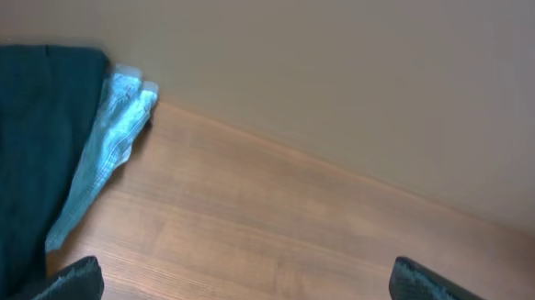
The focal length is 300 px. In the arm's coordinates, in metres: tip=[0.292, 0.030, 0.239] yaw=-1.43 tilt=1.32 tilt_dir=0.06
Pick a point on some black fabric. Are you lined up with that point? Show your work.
Black fabric: at (28, 86)
Going straight down, the gripper lands: below the image
Error right in the image ≈ -0.243 m
Error up in the image ≈ 0.307 m
Image right, in the arm's axes = (cos(yaw), sin(yaw)) = (cos(-1.43), sin(-1.43)) = (0.140, -0.990)
Image up, in the arm's axes = (-sin(yaw), cos(yaw)) = (0.990, 0.140)
Move = error right × image right + error up × image up = -0.243 × (0.140, -0.990) + 0.307 × (0.990, 0.140) = (0.270, 0.284) m
Goal = tip + move = (0.292, 0.030) + (0.270, 0.284) = (0.562, 0.314) m
Distance to move = √(0.270² + 0.284²) = 0.392 m
Lined up (within 0.02 m)? 0.392 ≥ 0.02, so no
